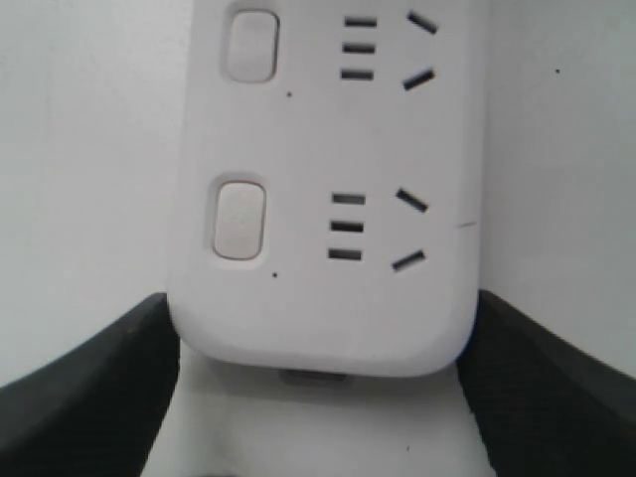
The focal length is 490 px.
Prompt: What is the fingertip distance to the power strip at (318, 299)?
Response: 0.7 inches

